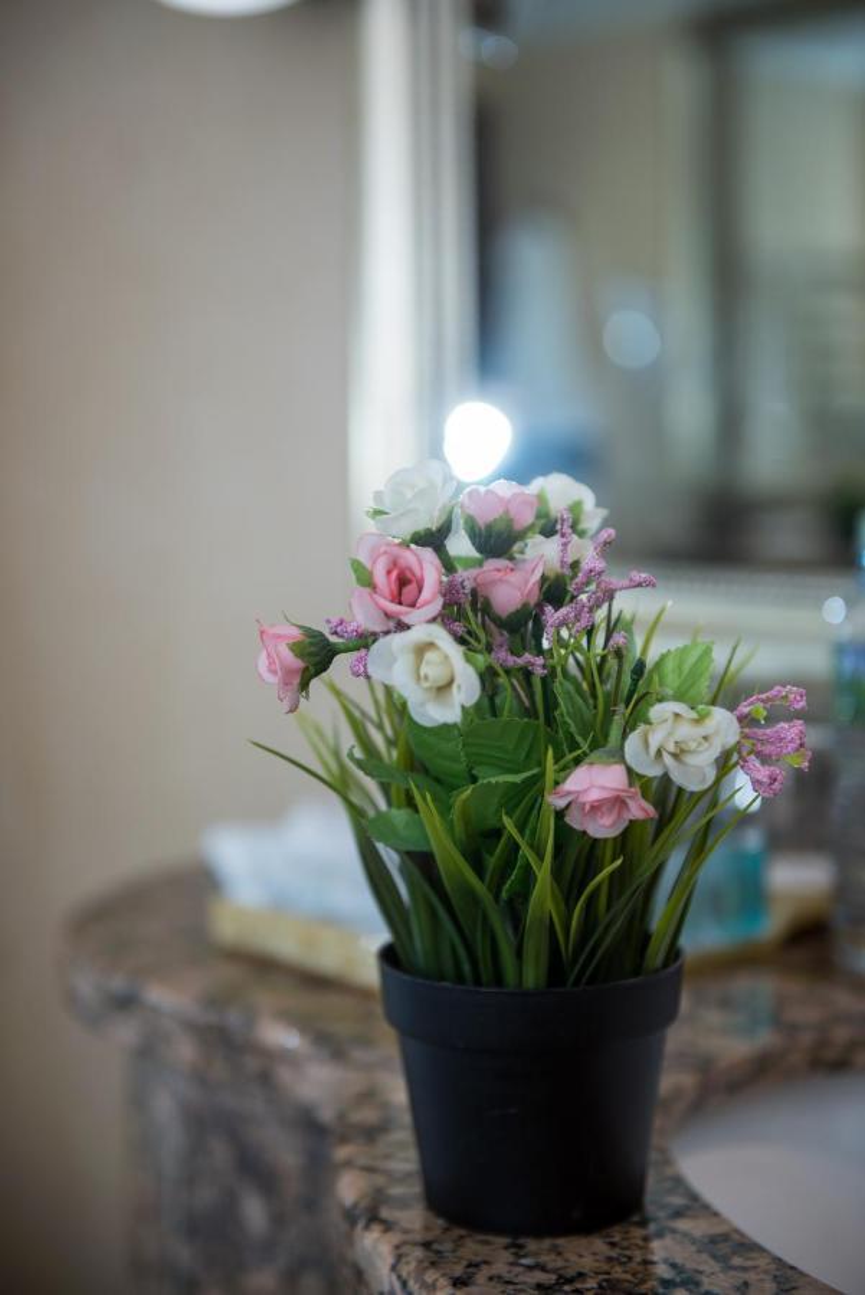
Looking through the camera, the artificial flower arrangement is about 0.74 metres away.
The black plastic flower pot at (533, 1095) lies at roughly 0.76 metres from the camera.
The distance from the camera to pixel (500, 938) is 0.75 metres.
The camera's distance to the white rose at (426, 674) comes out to 0.69 metres.
